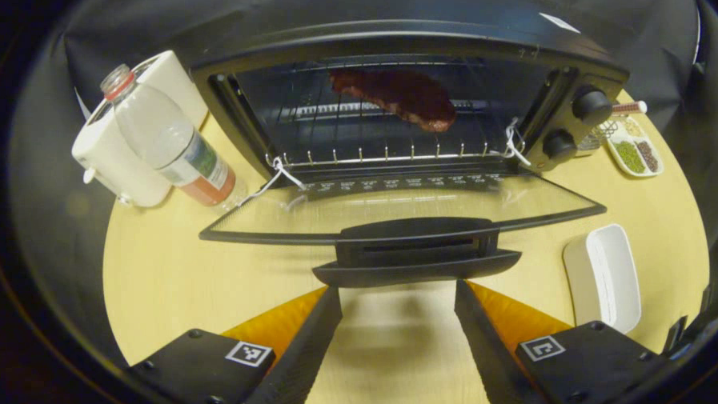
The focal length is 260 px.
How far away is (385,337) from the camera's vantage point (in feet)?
0.661

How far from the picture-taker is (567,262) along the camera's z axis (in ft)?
0.641

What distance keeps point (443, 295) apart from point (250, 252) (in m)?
0.200

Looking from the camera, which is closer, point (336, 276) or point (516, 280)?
point (336, 276)

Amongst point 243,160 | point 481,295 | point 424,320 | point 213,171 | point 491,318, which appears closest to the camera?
point 491,318

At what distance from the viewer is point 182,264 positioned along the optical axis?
0.259 meters

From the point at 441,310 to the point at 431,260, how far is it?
0.384ft

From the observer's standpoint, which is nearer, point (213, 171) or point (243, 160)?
point (213, 171)

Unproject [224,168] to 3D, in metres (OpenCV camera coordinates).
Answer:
(-0.155, -0.039, 0.262)

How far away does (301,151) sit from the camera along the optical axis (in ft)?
0.836

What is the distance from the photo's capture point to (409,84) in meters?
0.225

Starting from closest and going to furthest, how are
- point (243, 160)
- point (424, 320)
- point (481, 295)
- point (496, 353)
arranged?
1. point (496, 353)
2. point (481, 295)
3. point (424, 320)
4. point (243, 160)

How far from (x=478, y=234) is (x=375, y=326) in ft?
0.482

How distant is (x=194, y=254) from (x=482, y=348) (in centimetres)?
31.2

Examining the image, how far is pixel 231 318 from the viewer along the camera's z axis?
0.729 feet

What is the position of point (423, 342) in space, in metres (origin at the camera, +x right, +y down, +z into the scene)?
(0.053, 0.146, 0.194)

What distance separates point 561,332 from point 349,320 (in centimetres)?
18.4

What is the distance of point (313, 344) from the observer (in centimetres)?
10.4

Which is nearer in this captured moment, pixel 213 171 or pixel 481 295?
pixel 481 295

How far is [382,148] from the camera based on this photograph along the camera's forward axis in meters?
0.247

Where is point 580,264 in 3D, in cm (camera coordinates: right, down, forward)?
(21.3, 8.0, 17.5)

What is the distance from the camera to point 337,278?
0.136m

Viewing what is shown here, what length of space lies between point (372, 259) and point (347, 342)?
0.135m
